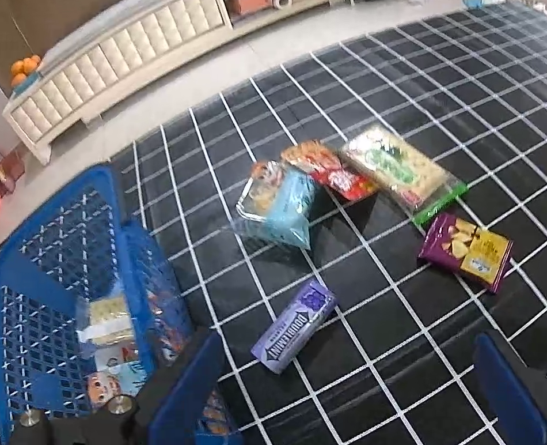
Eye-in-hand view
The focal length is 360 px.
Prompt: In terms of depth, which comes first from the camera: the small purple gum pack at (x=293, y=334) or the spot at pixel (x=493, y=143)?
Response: small purple gum pack at (x=293, y=334)

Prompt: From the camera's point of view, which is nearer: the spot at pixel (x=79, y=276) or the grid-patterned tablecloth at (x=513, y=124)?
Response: grid-patterned tablecloth at (x=513, y=124)

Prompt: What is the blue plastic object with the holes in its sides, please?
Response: A basket

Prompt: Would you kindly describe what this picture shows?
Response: Several colourful snack packets lie on a black surface with a white grid pattern, beside a blue plastic basket holding more packets, with a cream padded piece of furniture in the background.

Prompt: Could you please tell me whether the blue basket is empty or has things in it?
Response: The blue basket has a few packets in it.

